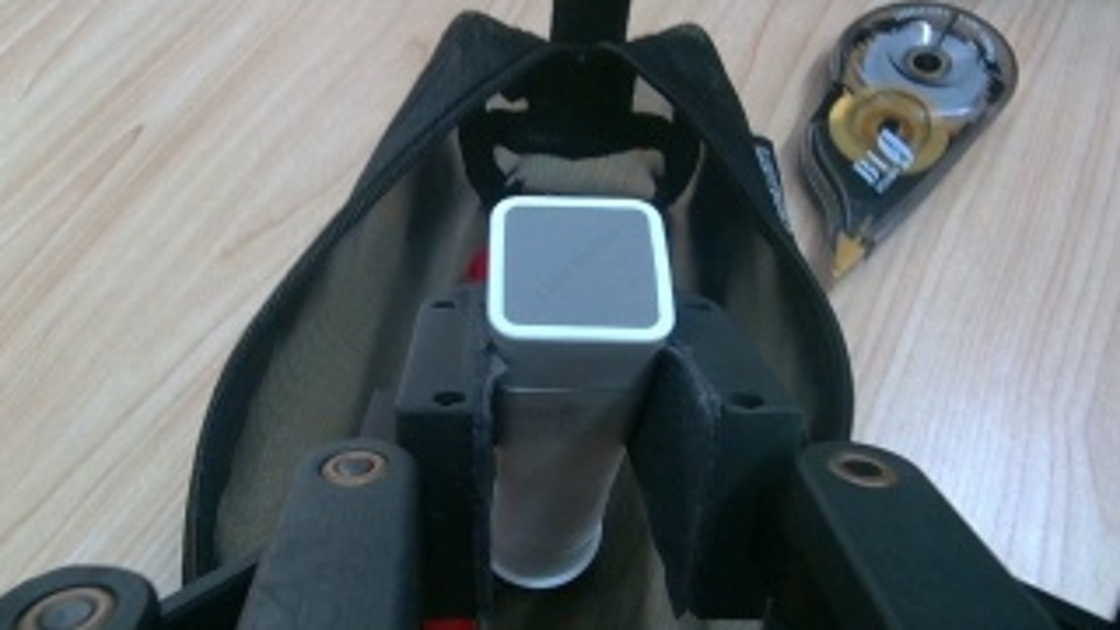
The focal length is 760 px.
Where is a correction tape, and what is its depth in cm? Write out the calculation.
Pixel: (922, 71)
Edge pixels: (831, 81), (940, 174)
Size in the image = √((940 - 831)² + (174 - 81)²) = 143 px
True size ≈ 4.0 cm
Depth = focal length · true size / size in the image = 760 · 4.0 / 143 = 21.3 cm
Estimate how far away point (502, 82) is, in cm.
15.0
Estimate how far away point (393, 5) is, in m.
0.262
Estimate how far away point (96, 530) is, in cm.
18.2
